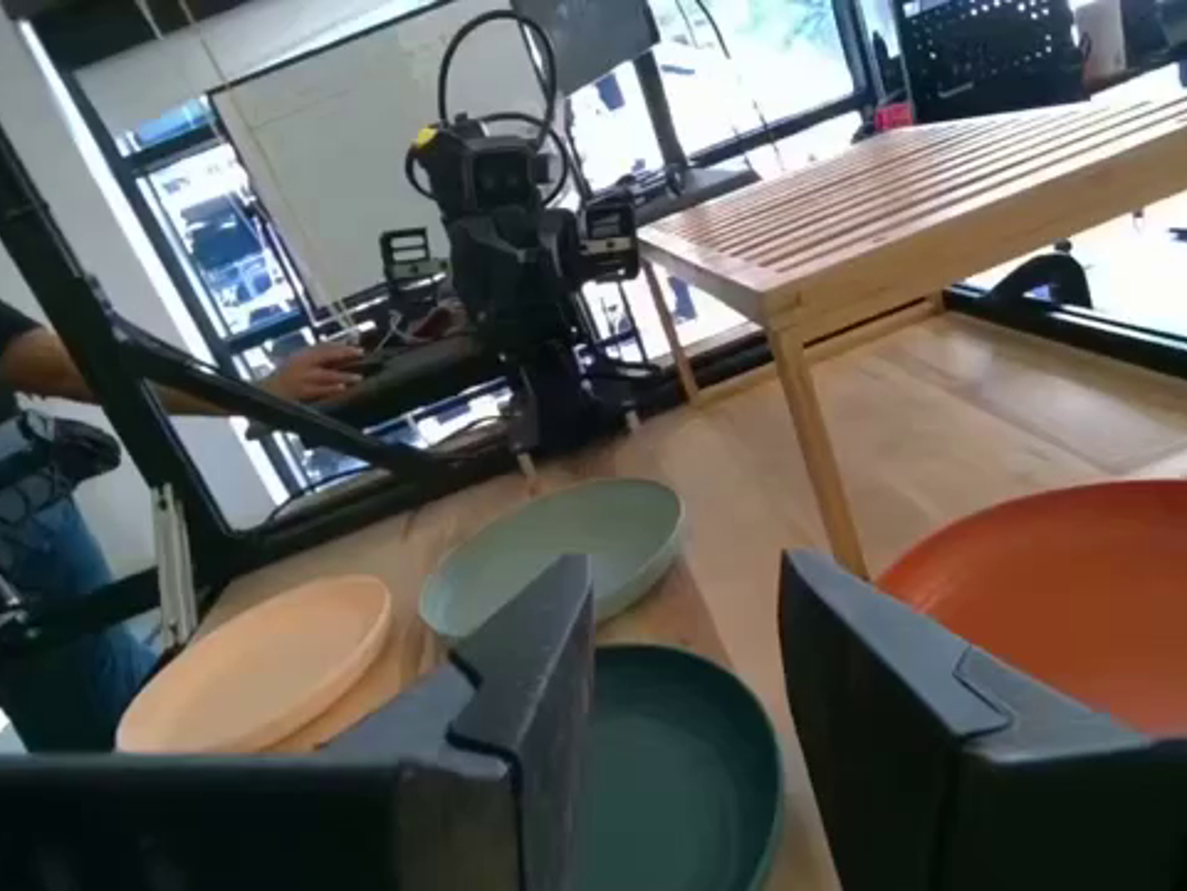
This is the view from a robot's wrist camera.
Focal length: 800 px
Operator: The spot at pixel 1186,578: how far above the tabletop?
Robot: 1.6 centimeters.
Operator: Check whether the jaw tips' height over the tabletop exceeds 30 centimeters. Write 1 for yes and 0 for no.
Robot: 0.
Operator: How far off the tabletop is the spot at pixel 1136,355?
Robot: 0.0 centimeters.
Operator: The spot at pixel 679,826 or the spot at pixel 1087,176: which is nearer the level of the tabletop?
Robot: The spot at pixel 679,826.
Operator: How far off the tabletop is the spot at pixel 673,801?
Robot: 1.7 centimeters.
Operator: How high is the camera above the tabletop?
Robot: 25.5 centimeters.
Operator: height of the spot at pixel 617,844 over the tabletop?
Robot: 1.7 centimeters.
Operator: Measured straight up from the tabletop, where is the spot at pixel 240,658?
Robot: 0.0 centimeters.
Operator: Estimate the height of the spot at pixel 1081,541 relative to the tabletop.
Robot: 2.2 centimeters.
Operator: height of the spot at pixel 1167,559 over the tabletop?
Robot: 1.9 centimeters.
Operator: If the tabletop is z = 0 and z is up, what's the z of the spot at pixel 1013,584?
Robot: 1.9 centimeters.
